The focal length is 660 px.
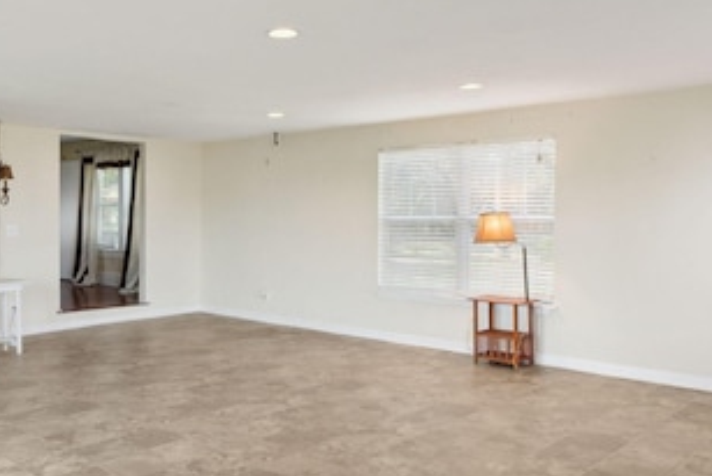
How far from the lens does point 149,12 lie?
316cm

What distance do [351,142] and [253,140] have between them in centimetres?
162

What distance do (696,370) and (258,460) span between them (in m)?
3.85

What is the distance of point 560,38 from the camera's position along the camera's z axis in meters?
3.94

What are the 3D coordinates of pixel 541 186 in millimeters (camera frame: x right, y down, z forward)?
(1700, -496, 6509)

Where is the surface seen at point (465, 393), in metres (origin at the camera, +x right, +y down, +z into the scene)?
(0.82, 1.23, 5.47)

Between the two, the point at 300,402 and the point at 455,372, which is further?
the point at 455,372

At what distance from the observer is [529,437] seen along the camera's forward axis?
4458 mm

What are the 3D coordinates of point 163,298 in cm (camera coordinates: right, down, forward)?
(-273, 84, 893)

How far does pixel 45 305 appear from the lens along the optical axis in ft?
24.7

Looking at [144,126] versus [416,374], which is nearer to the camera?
[416,374]

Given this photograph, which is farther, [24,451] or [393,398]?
[393,398]

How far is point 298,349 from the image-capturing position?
22.9 ft

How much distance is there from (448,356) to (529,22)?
13.2 feet

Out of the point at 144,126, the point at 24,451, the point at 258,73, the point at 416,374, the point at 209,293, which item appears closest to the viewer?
the point at 24,451

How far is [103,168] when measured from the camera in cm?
1047

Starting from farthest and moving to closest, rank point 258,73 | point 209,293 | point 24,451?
point 209,293 > point 258,73 > point 24,451

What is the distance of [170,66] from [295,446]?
8.65 feet

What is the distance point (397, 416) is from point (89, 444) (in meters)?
2.11

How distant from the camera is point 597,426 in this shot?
4742mm

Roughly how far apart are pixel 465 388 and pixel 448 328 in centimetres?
154

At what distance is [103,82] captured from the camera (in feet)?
15.9

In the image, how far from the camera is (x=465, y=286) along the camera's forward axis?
7014 millimetres
